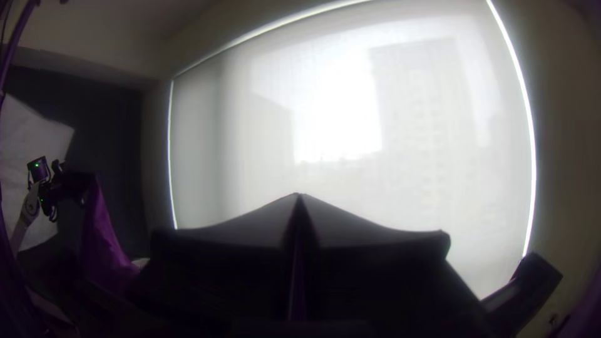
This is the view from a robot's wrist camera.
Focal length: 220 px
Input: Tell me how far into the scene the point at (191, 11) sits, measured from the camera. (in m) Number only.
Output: 1.09
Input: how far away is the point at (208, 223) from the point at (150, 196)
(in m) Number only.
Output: 0.76
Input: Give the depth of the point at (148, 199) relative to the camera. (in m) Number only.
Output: 1.39
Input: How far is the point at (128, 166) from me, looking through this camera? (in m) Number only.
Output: 1.34
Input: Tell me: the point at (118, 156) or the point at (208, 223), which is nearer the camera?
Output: point at (208, 223)
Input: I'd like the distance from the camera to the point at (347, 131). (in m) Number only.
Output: 0.76
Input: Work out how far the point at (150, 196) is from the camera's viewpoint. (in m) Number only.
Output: 1.37
